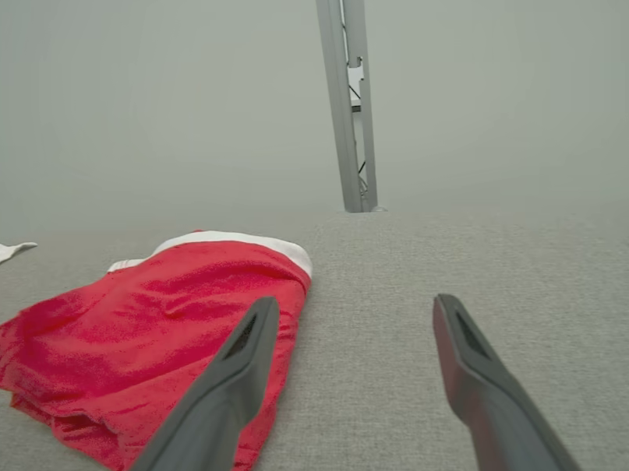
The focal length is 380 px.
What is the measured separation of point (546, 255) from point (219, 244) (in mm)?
265

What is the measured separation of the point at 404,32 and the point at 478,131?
201 millimetres

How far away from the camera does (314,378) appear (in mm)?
223

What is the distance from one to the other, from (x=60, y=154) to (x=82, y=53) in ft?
0.673

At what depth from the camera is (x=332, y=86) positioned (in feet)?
2.202

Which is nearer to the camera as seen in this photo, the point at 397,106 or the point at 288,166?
the point at 397,106

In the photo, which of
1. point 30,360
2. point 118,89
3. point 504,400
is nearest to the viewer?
point 504,400

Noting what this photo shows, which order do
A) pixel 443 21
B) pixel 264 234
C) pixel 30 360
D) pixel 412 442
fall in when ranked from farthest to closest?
pixel 443 21, pixel 264 234, pixel 30 360, pixel 412 442

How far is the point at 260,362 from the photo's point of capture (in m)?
0.091

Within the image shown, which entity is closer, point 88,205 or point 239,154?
point 239,154

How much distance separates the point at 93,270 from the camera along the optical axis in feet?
1.311

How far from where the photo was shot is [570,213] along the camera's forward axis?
0.377 meters

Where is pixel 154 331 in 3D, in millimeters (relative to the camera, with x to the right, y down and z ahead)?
(-95, 58, 234)

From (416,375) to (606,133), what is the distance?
644mm

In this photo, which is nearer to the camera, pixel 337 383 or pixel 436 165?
pixel 337 383

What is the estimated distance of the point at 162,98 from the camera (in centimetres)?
72.5

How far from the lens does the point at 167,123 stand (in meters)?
0.744

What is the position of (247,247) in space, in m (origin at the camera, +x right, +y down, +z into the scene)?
(-0.047, 0.009, 0.278)

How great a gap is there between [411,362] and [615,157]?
2.136 ft

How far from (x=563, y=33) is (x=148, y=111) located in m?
0.701

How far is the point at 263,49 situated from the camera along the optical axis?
663mm

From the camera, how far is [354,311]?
0.272m

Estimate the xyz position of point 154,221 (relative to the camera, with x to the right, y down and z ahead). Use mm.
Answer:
(-330, -27, 837)
